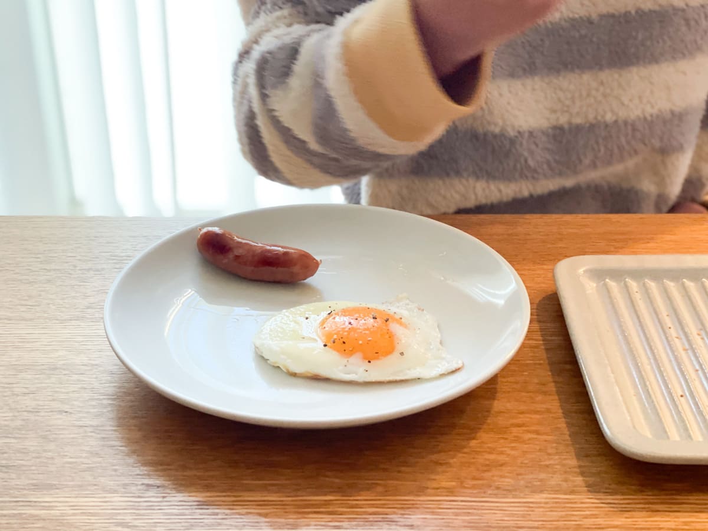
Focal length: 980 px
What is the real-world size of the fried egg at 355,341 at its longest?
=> 10.5 centimeters.
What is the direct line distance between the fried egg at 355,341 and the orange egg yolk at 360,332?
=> 0.8 centimeters.
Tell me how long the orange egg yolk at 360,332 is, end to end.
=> 4.3 centimeters.
